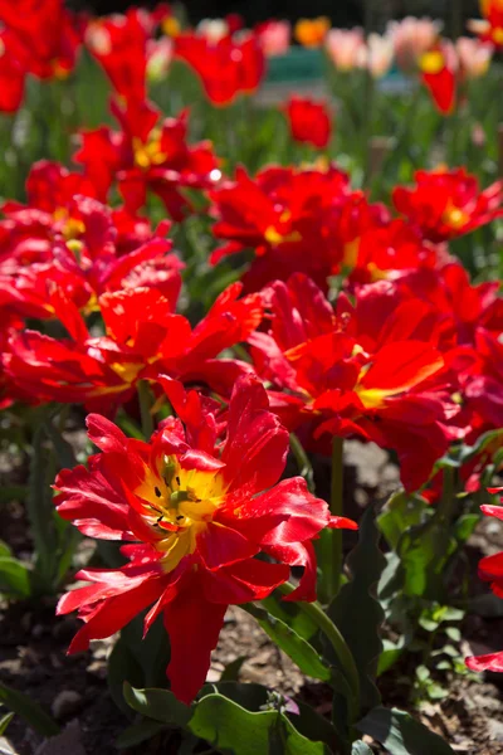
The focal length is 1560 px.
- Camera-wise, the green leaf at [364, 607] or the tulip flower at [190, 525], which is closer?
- the tulip flower
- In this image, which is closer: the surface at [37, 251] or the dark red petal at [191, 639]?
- the dark red petal at [191, 639]
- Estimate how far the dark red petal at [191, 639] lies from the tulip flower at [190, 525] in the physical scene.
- 4.4 cm
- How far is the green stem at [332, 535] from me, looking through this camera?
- 74.8 cm
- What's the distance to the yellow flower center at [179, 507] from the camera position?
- 59.7 cm
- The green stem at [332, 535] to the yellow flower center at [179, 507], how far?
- 16.8 cm
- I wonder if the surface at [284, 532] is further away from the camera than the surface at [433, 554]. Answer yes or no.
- no
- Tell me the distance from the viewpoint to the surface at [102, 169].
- 98.8 cm
